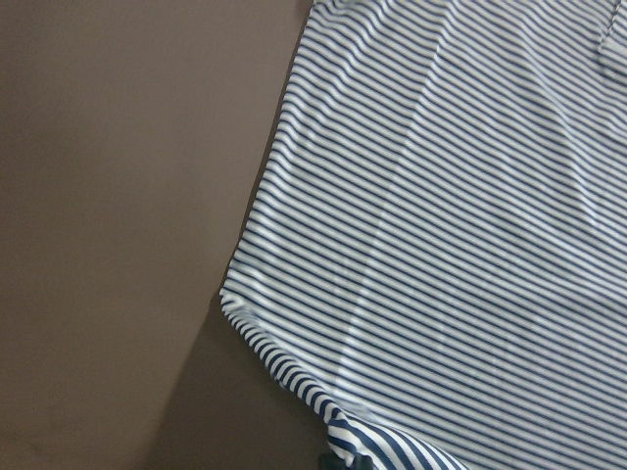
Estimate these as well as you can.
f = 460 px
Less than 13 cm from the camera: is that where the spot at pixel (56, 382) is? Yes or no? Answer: no
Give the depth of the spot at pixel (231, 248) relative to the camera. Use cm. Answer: 27.4 cm or so.
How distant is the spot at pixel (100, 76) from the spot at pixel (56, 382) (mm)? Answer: I get 173 mm.
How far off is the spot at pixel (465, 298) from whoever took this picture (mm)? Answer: Somewhere near 334 mm.
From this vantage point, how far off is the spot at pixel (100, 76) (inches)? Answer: It's 10.3 in away.
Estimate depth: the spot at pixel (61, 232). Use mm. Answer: Close to 251 mm.
